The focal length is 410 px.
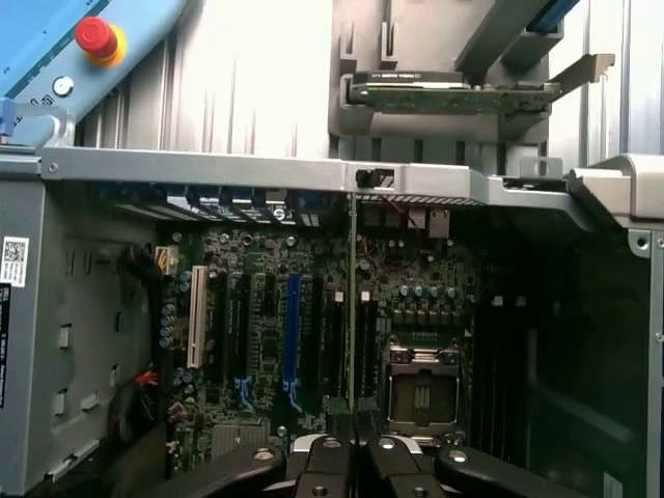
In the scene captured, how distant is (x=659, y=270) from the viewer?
0.216 metres

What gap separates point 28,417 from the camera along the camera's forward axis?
0.210 m

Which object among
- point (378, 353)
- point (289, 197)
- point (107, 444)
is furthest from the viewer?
point (378, 353)

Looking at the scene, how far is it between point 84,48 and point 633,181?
395 millimetres

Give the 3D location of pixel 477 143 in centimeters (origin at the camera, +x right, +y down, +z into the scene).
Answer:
(14.0, -10.5, 38.7)

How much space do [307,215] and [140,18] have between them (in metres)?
0.236

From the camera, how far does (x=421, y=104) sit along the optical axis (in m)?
0.334

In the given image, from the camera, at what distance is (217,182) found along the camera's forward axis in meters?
0.210

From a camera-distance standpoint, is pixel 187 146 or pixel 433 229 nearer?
pixel 433 229

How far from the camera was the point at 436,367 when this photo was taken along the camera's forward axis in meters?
0.351

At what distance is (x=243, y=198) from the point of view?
0.248m

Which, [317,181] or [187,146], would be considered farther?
[187,146]

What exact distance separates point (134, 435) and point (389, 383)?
204 mm

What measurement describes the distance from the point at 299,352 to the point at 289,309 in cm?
3.9

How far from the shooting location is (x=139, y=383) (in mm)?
308

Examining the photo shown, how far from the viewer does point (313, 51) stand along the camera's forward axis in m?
0.383

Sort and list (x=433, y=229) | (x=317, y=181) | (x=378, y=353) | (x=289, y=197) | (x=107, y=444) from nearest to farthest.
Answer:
(x=317, y=181) < (x=289, y=197) < (x=107, y=444) < (x=433, y=229) < (x=378, y=353)

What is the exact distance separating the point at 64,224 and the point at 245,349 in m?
0.176

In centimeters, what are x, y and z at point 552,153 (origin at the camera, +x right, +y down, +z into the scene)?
(21.3, -9.7, 39.0)

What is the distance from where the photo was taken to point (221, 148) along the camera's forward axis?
0.379 m

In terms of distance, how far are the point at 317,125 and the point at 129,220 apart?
184mm

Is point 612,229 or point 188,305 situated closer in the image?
point 612,229

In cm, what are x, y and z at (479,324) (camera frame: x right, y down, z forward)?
(13.1, 6.2, 36.0)
